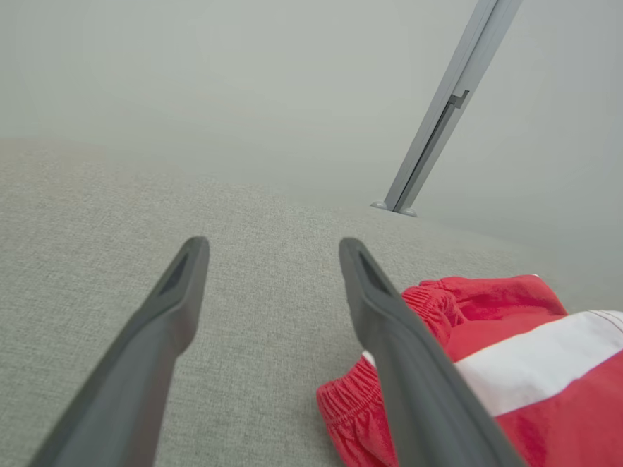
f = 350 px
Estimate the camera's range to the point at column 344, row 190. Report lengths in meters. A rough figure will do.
0.76 m
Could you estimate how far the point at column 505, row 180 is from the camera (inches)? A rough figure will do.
30 in
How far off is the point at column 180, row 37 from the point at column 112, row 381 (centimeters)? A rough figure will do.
68 cm
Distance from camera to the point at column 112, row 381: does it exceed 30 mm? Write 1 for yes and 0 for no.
1
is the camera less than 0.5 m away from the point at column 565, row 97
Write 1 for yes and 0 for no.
0
